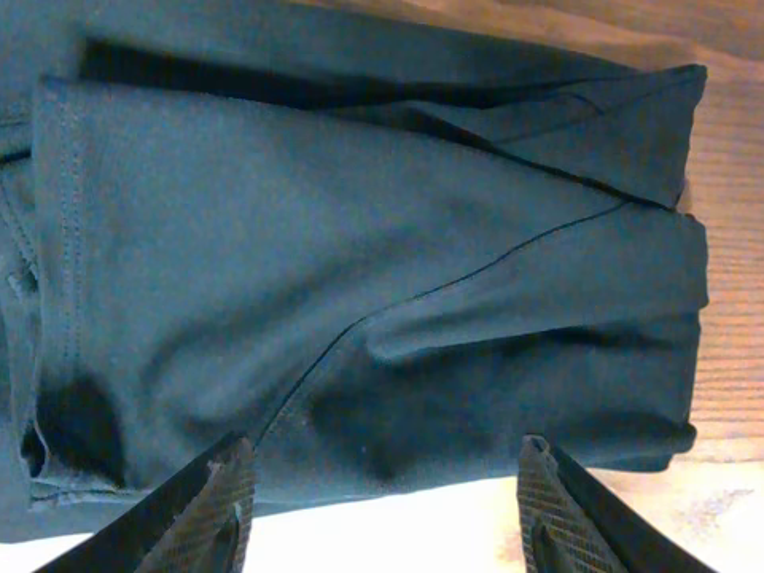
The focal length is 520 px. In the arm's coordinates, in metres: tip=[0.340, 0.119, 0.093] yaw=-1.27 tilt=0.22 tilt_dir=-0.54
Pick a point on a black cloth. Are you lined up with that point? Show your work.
Black cloth: at (315, 236)
Where the gripper would land: (342, 304)
Offset right in the image ≈ -0.009 m
Offset up in the image ≈ 0.026 m
Image right, in the arm's axes = (cos(yaw), sin(yaw)) = (cos(-1.27), sin(-1.27)) = (0.296, -0.955)
Image up, in the arm's axes = (-sin(yaw), cos(yaw)) = (0.955, 0.296)
Move = offset right * image right + offset up * image up = -0.009 * (0.296, -0.955) + 0.026 * (0.955, 0.296) = (0.022, 0.016) m
Target = tip + move = (0.340, 0.119) + (0.022, 0.016) = (0.362, 0.135) m
Distance to move = sqrt(0.022^2 + 0.016^2) = 0.027 m
Lined up (within 0.02 m)? 0.027 >= 0.02, so no
